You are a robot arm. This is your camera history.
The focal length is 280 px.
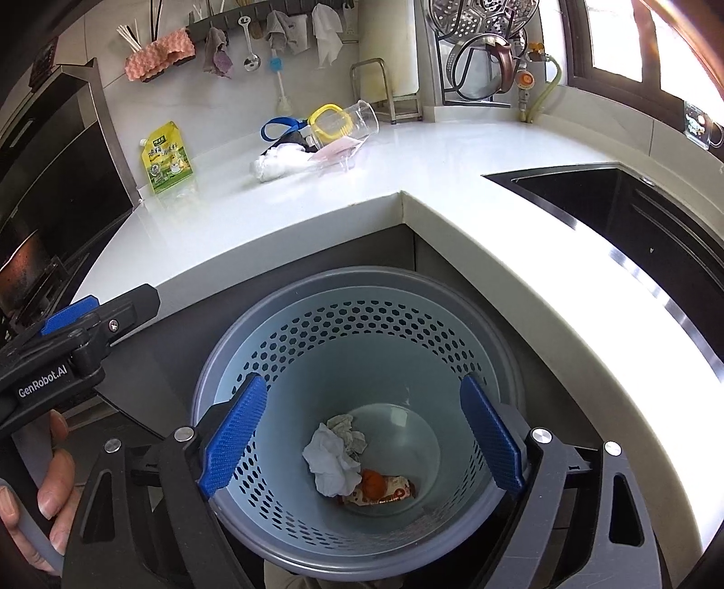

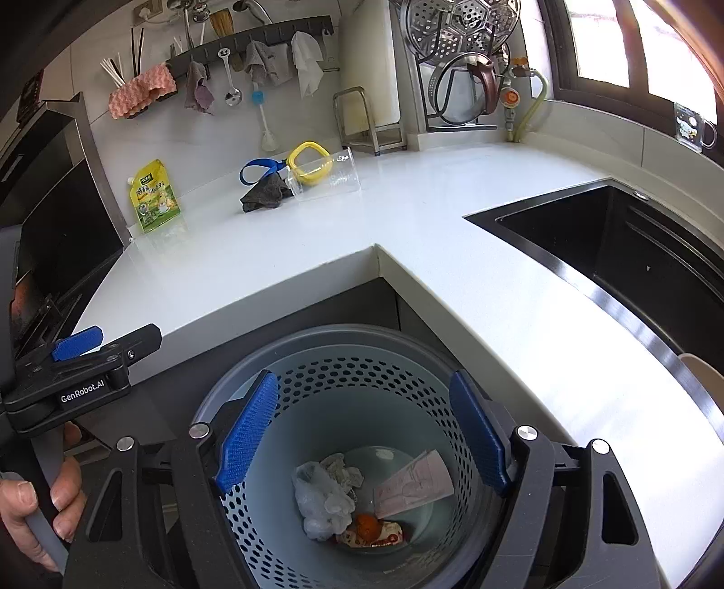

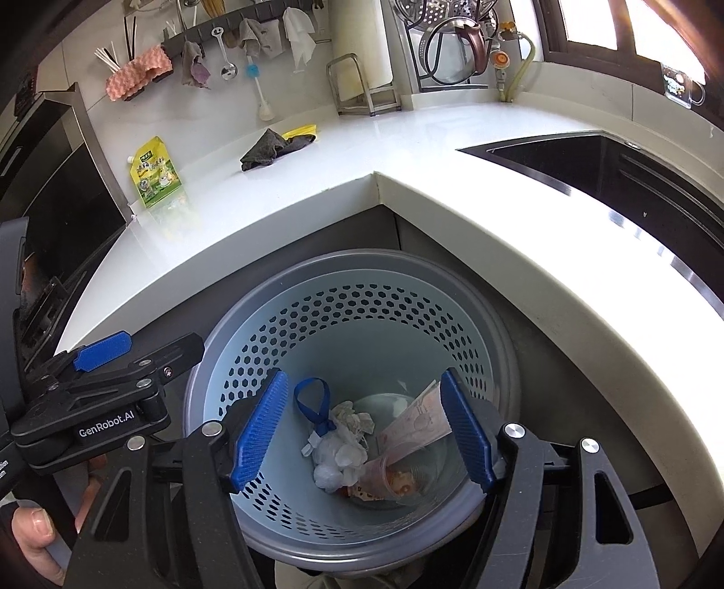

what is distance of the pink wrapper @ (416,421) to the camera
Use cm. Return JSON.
{"result_cm": 29.6}

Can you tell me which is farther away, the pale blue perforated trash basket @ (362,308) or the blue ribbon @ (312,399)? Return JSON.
{"result": "blue ribbon"}

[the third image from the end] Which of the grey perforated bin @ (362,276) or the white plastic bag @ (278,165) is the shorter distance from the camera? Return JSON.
{"result": "grey perforated bin"}

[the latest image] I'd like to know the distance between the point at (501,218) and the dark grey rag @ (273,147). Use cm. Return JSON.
{"result_cm": 36.6}

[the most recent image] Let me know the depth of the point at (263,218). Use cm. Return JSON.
{"result_cm": 22.7}

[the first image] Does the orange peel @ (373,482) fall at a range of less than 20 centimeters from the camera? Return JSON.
{"result": false}

